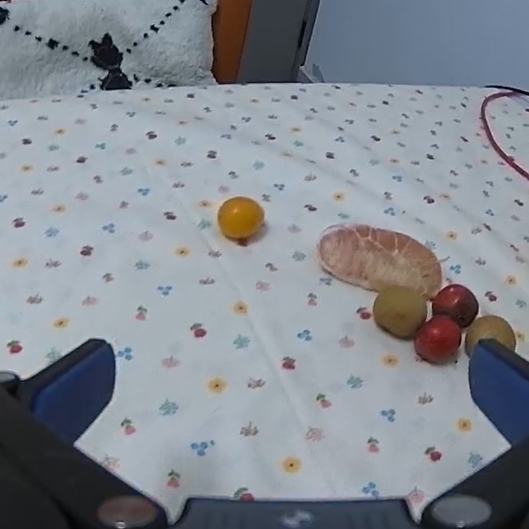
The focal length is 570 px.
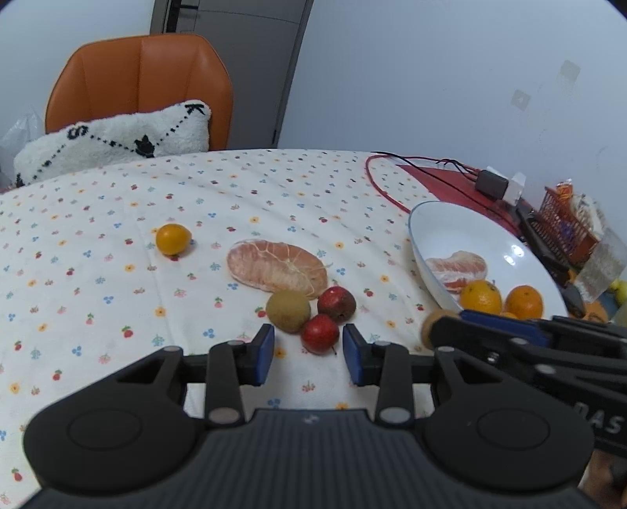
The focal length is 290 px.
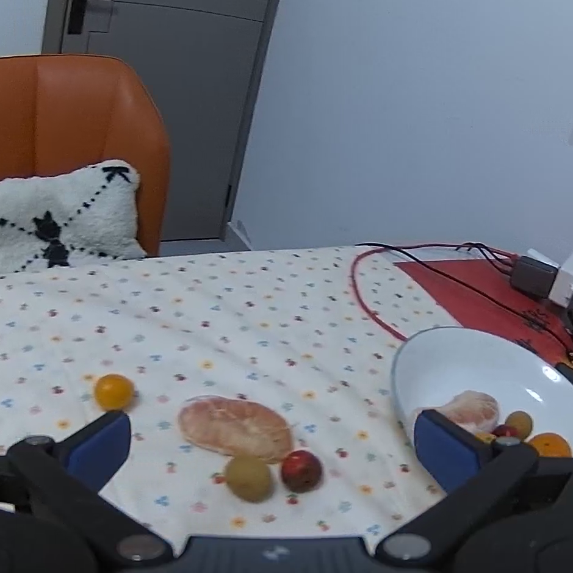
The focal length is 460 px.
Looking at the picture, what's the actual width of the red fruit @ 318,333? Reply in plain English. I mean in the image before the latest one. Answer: Side to side, the width of the red fruit @ 318,333 is about 24mm.
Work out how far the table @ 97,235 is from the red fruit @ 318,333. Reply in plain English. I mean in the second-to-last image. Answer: The table @ 97,235 and the red fruit @ 318,333 sit about 198mm from each other.
